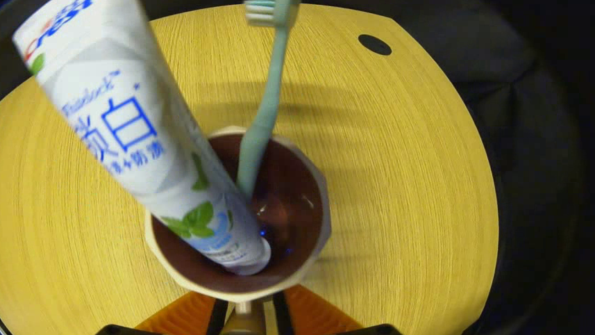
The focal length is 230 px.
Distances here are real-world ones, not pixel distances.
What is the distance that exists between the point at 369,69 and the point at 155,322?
1.228 ft

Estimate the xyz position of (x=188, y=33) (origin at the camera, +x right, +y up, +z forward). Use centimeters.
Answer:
(-17.8, 29.1, 30.1)

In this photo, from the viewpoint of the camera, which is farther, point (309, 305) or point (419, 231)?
point (419, 231)

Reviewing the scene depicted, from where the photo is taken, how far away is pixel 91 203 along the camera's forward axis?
0.181 m

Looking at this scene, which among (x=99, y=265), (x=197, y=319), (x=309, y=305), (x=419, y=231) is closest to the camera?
(x=197, y=319)

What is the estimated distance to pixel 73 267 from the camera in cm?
14.9

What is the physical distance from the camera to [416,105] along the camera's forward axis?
279mm

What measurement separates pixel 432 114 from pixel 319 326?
1.069 feet

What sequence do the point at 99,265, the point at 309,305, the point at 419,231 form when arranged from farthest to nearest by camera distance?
1. the point at 419,231
2. the point at 99,265
3. the point at 309,305

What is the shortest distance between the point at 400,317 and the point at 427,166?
0.238m

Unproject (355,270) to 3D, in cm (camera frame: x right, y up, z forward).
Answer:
(7.6, -13.7, 23.7)

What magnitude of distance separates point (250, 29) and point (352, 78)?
19.4 centimetres

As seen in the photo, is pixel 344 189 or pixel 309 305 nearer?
pixel 309 305

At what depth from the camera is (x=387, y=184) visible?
0.856ft

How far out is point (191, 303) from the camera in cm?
8.5

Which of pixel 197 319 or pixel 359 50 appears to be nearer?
pixel 197 319

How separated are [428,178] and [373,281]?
0.165 m

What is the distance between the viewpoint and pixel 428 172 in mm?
263

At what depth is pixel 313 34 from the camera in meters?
0.303

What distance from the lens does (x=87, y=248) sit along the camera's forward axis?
0.163m

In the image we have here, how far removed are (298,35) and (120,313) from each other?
518 mm

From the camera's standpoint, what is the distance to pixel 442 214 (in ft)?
0.828

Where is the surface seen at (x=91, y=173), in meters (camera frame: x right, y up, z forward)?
(-0.257, 0.001, 0.191)
